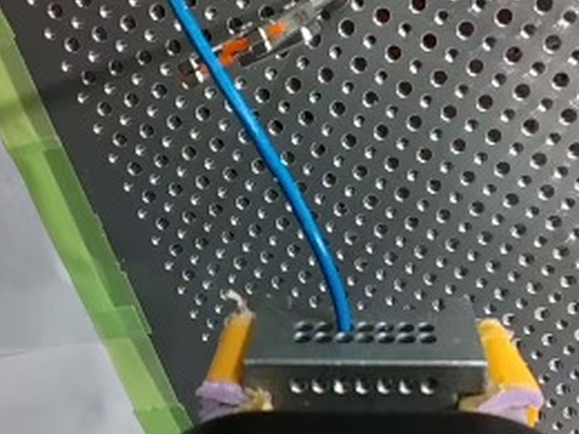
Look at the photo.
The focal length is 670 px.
(1) How far does the spot at pixel (45,81) lie from the point of view of this shot?
Solution: 16.9 inches.
(2) From this vantage point, how far off is the spot at pixel (546,203)?
Solution: 14.7 inches from the camera.
(3) Tell me the distance from the viewpoint to the spot at pixel (121,403).
Solution: I'd estimate 21.2 inches.
